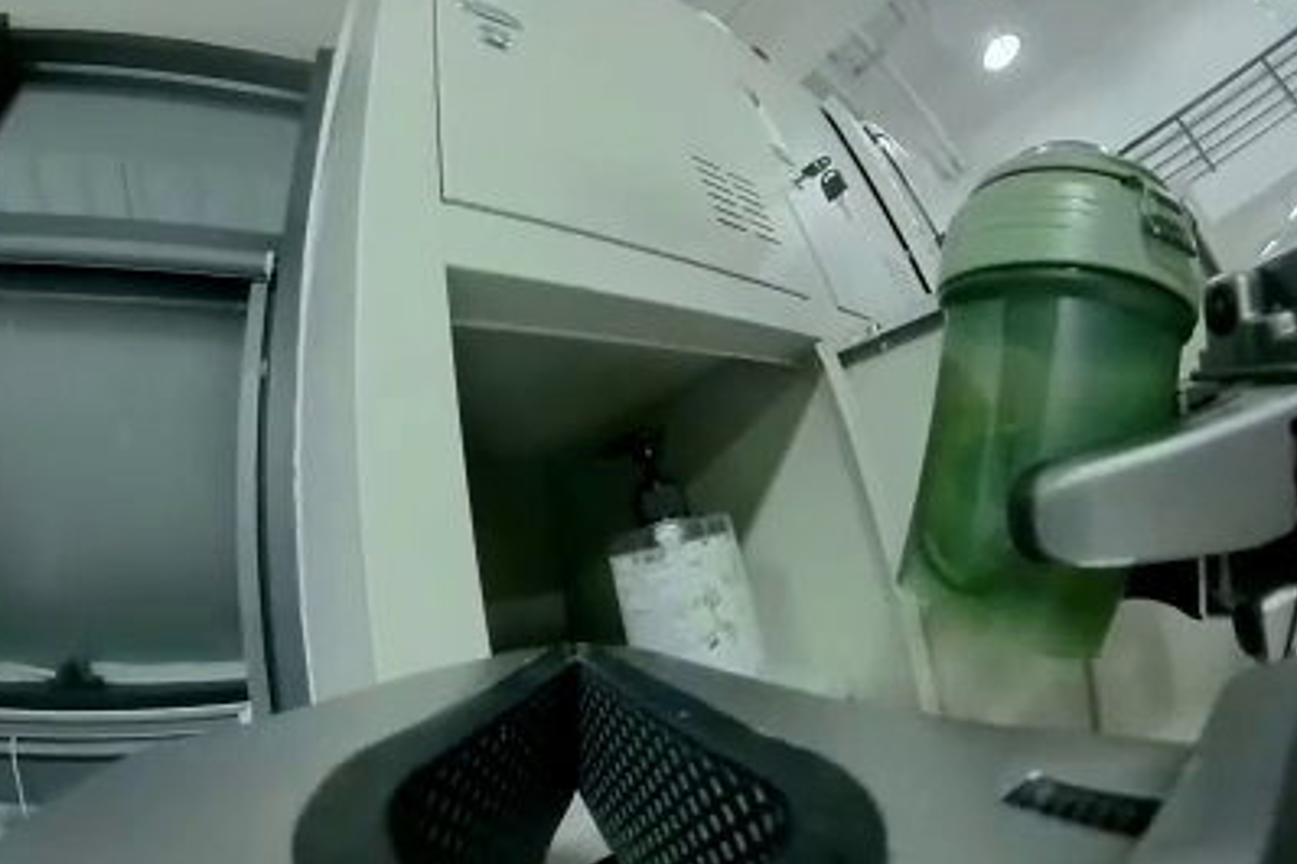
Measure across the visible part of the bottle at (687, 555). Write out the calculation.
Actual size ~ 6.7 cm
Endpoints: (610, 575), (736, 543)
Apparent size = sqrt((736 - 610)**2 + (575 - 543)**2) = 130 px
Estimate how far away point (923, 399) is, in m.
0.26
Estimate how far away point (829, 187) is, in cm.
35.8
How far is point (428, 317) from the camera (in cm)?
15.1
